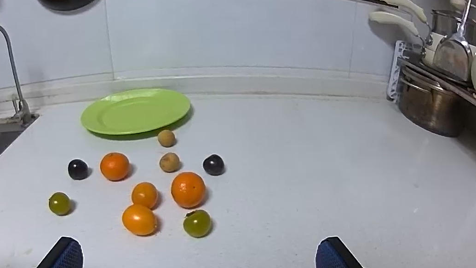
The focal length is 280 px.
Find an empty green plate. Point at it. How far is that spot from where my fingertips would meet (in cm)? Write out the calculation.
Where the fingertips would meet: pixel (201, 233), depth ≈ 12.9 cm
Empty green plate: pixel (135, 113), depth ≈ 55.8 cm
Ahead = object depth − fingertip depth = 55.8 − 12.9 = 42.9 cm
Right of the fingertips ≈ -13.0 cm
Down from the fingertips ≈ -12.1 cm
Straight-line distance = √(ahead² + right² + down²) = √(42.9² + (-13.0)² + (-12.1)²) = 46.4 cm
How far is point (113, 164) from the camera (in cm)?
36.3
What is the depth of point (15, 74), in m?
0.536
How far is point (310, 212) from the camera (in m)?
0.310
